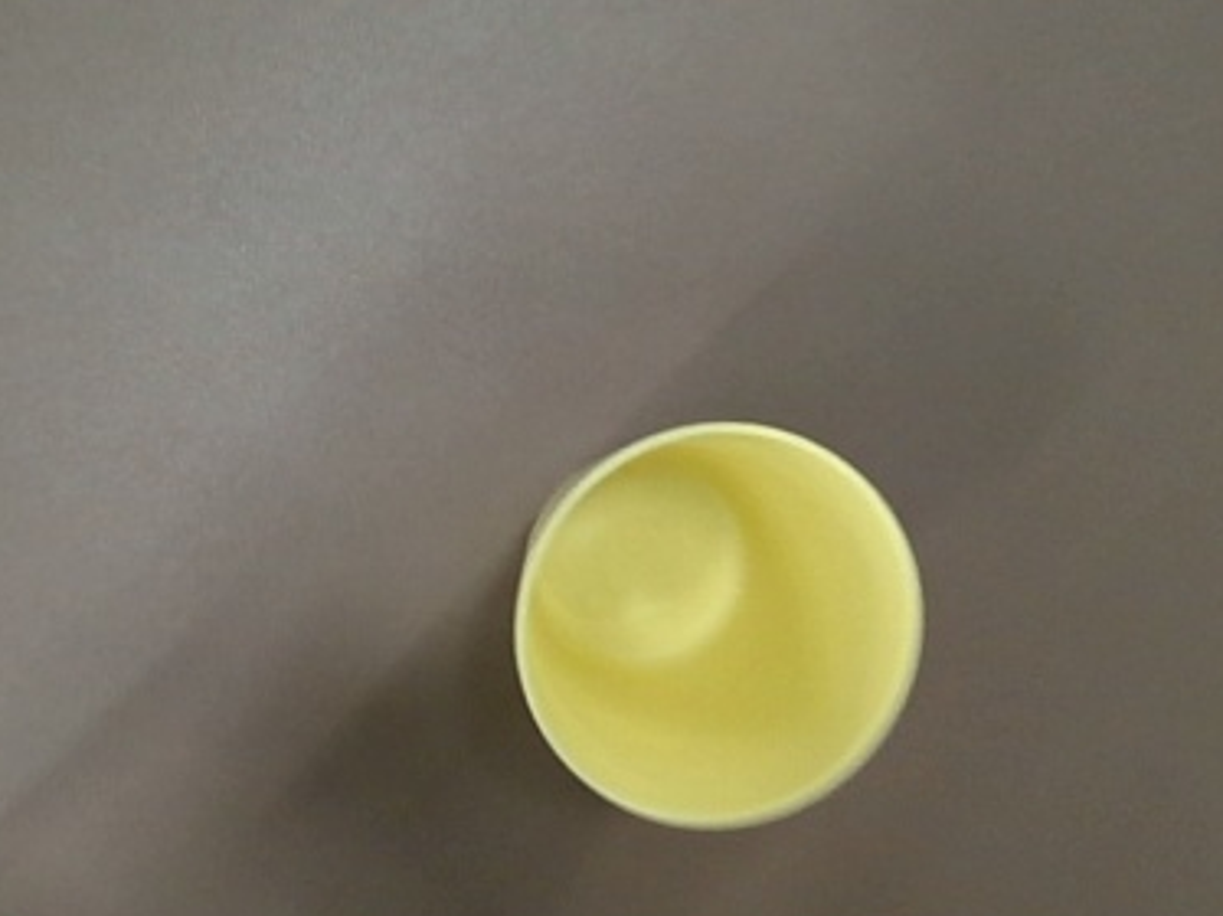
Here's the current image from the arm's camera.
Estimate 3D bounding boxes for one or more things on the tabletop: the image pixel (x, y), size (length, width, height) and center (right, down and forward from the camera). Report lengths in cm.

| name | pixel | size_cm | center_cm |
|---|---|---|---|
| yellow cup | [717, 623] | [7.9, 6.5, 8.1] | [1.8, 3.6, 28.5] |

